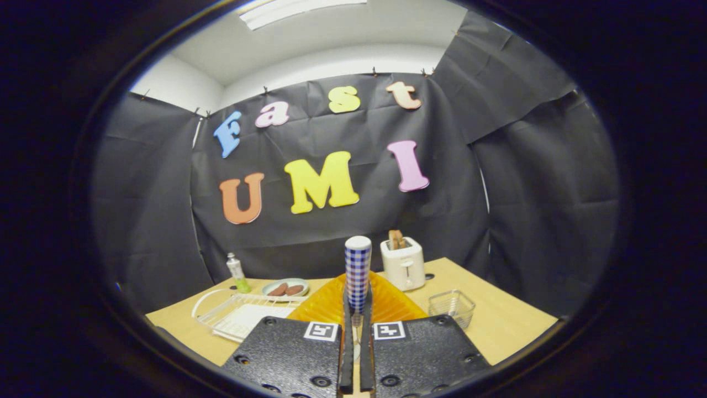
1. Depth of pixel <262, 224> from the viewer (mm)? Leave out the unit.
831
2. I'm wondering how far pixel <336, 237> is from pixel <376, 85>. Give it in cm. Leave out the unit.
113.8
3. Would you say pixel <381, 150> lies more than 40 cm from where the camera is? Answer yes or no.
yes
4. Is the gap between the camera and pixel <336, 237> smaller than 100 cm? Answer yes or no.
yes
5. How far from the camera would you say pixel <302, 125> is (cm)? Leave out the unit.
88.9
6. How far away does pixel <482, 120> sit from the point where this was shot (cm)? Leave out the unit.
67.2
